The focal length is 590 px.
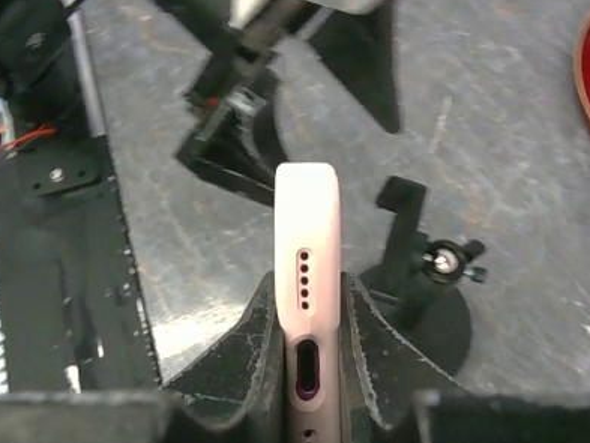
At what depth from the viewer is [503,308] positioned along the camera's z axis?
49.7 cm

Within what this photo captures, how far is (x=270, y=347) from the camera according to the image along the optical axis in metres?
0.097

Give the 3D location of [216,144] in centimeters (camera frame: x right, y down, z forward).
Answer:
(-3.7, -3.7, 28.1)

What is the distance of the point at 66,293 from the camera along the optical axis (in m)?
0.507

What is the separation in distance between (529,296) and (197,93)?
0.351 meters

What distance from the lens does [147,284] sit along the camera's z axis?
1.676ft

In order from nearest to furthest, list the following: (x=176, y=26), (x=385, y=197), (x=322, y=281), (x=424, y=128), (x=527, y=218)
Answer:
(x=322, y=281) → (x=385, y=197) → (x=527, y=218) → (x=424, y=128) → (x=176, y=26)

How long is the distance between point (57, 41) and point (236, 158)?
28.0cm

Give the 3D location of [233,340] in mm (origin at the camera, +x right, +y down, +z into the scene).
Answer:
(-10, 20, 100)

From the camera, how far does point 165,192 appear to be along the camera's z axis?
0.545m

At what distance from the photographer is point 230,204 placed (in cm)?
53.9

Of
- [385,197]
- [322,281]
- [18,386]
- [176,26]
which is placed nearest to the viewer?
[322,281]

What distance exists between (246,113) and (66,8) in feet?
1.069

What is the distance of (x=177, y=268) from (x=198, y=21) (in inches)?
11.44

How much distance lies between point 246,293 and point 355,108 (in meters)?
0.213

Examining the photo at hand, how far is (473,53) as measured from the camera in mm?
604

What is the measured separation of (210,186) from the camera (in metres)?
0.547

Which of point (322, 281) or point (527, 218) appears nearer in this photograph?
point (322, 281)

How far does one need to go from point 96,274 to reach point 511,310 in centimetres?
35.7

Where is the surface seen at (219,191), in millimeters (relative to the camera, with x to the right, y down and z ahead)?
(-69, -28, 545)

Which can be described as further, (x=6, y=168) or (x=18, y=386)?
(x=6, y=168)

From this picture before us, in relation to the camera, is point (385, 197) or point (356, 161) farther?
point (356, 161)

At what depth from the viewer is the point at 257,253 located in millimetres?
521
